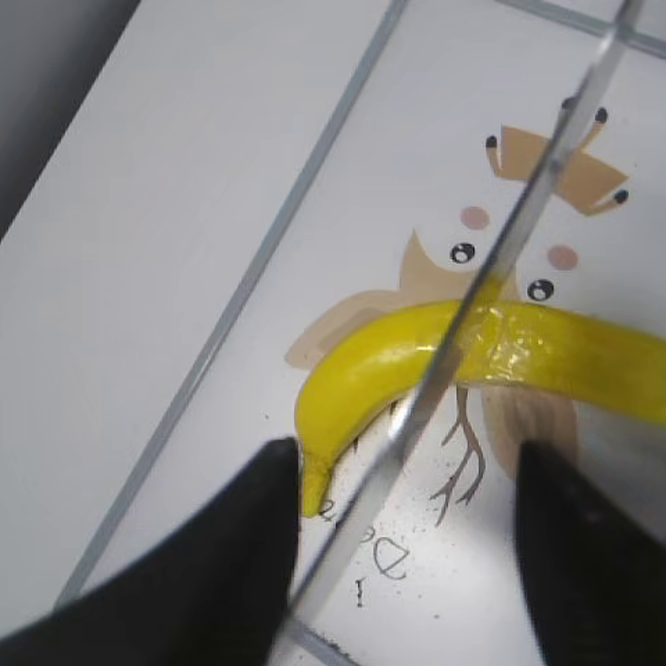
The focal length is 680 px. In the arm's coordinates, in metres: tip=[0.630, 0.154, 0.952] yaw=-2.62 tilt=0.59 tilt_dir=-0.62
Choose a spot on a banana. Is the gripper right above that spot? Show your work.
Banana: pixel (619, 368)
Spot straight below the gripper: (516, 461)
Error right in the picture: about 0.042 m
Error up in the picture: about 0.037 m
Picture right, in the arm's axes = (cos(yaw), sin(yaw)) = (cos(-2.62), sin(-2.62)) = (-0.867, -0.498)
Picture up, in the arm's axes = (-sin(yaw), cos(yaw)) = (0.498, -0.867)
Move = error right * picture right + error up * picture up = 0.042 * (-0.867, -0.498) + 0.037 * (0.498, -0.867) = (-0.018, -0.053) m
Target = tip + move = (0.630, 0.154) + (-0.018, -0.053) = (0.612, 0.101) m
Distance to move = sqrt((-0.018)^2 + (-0.053)^2) = 0.056 m
Lined up (within 0.02 m)? 0.056 >= 0.02, so no
